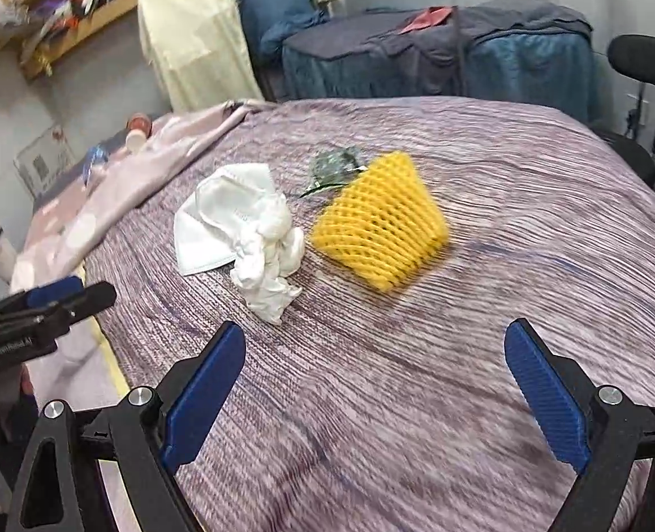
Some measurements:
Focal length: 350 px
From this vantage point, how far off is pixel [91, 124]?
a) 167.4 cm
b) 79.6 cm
a
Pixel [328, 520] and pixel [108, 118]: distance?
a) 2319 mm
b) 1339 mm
a
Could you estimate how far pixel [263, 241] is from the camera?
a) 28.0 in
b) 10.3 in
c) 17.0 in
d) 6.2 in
b
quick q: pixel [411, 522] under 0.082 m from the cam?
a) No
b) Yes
a
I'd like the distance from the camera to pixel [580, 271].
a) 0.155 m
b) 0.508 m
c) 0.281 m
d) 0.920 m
a
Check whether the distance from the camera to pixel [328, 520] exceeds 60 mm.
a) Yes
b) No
a
